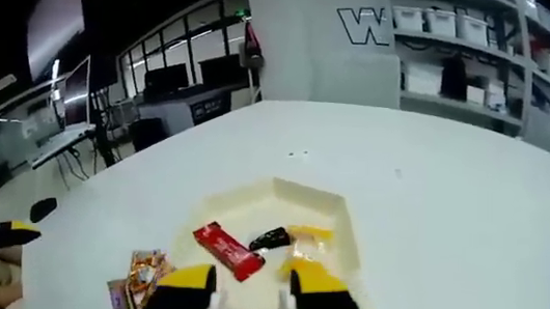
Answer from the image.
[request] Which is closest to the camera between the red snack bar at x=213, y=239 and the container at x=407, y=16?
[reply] red snack bar
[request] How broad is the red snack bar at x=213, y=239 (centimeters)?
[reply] 3.0
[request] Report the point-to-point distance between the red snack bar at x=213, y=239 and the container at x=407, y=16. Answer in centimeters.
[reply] 214.6
